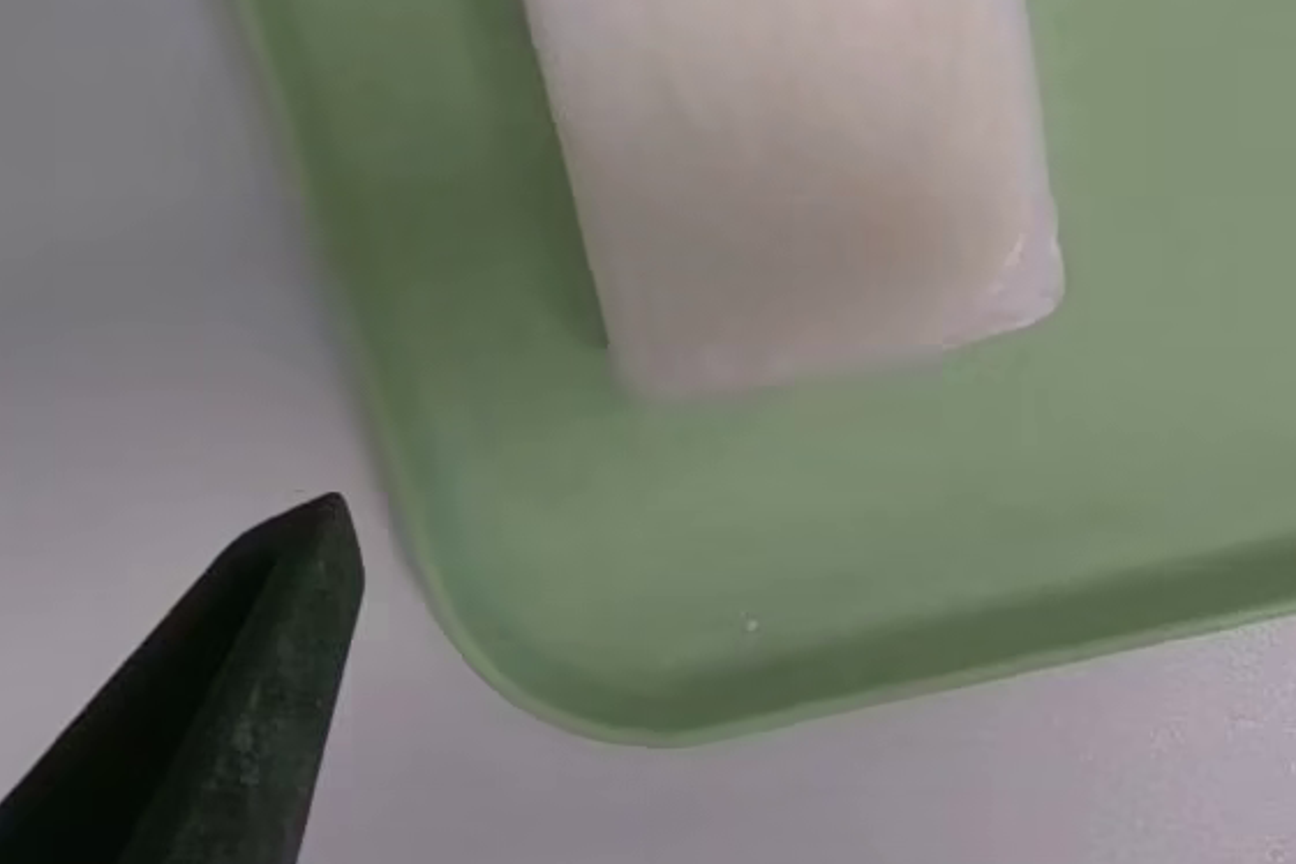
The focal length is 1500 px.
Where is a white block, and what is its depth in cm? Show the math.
Location: (770, 51)
Endpoints: (544, 82), (1027, 11)
Span in pixels = √((1027 − 544)² + (82 − 11)²) = 488 px
Actual span ≈ 5.9 cm
Depth = focal length × actual span ÷ span in pixels = 1500 × 5.9 ÷ 488 = 18.1 cm
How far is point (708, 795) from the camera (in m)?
0.245
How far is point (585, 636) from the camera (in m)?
0.232
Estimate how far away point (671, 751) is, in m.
0.242
